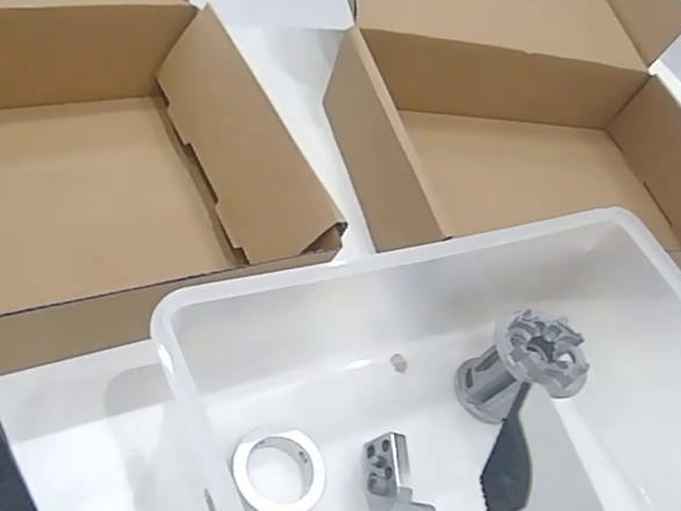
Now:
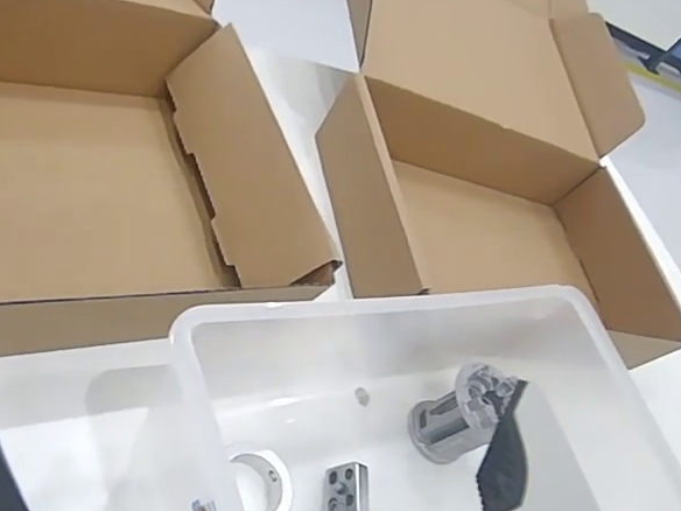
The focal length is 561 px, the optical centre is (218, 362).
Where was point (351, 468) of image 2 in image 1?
[387, 439]
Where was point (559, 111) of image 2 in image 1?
[594, 25]
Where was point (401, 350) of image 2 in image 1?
[439, 308]
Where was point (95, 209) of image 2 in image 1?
[98, 215]
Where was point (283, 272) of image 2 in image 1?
[289, 244]
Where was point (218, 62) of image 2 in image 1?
[201, 46]
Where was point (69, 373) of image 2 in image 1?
[85, 378]
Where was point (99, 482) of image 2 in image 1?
[124, 481]
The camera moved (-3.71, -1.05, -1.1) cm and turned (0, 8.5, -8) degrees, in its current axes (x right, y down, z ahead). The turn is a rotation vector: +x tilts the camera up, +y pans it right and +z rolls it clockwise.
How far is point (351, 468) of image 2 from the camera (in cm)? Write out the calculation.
Match in image 1: (387, 439)
Lens distortion: small
With the camera's turn undone = (387, 439) rotated by (0, -8.5, 8) degrees = (288, 453)
Disparity in x = 288 - 351 = -63 px
Pixels from centre = 288 - 218 = 70 px
Depth = (focal length * move right - pixels from centre * move ahead) / disparity = (561 * (-3.71) - 70 * (-1.1)) / (-63) = (-2081.31 - (-77)) / (-63) = -2004.31 / (-63) = 31.8 cm
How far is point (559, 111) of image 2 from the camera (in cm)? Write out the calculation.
Match in image 1: (594, 25)
Lens distortion: too large to triangulate
Depth by eye ≈ 54.6 cm
